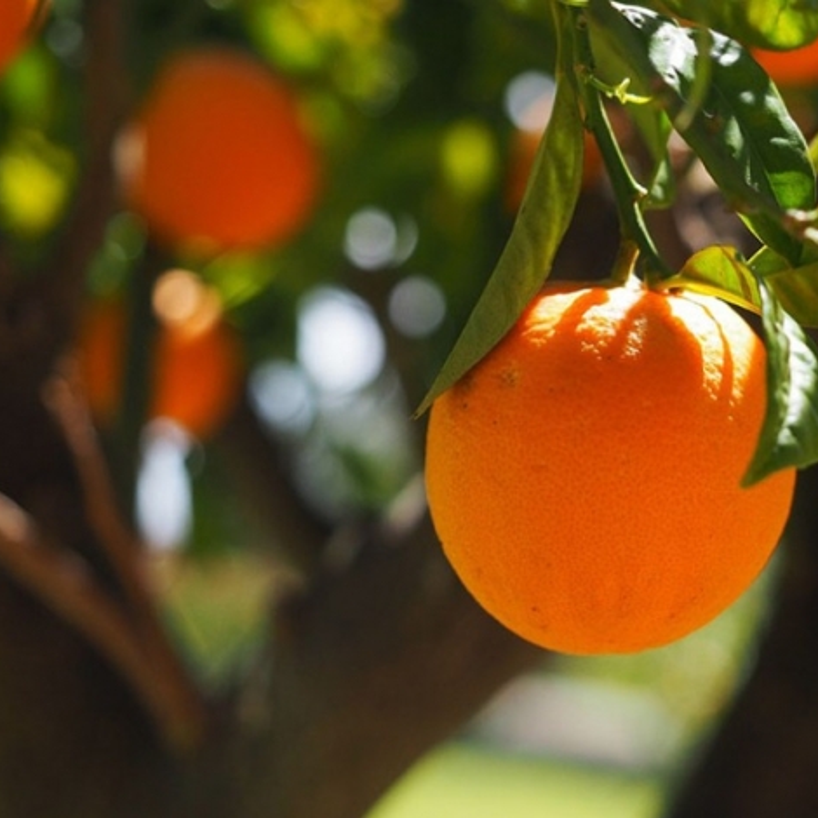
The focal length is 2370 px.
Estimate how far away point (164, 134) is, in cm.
88.1
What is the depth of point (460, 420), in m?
0.482
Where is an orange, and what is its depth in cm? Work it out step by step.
Location: (608, 469)
Edge pixels: (535, 643), (681, 295)
Apparent span = sqrt((681 - 535)**2 + (643 - 295)**2) = 377 px
True span ~ 7.6 cm
Distance from the camera = focal length * true span / apparent span = 2370 * 7.6 / 377 = 47.8 cm
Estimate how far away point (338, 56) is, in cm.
99.0
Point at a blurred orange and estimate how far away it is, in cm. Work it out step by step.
Location: (220, 155)
Edge pixels: (192, 51), (246, 249)
Apparent span = sqrt((246 - 192)**2 + (249 - 51)**2) = 205 px
True span ~ 7.6 cm
Distance from the camera = focal length * true span / apparent span = 2370 * 7.6 / 205 = 87.9 cm
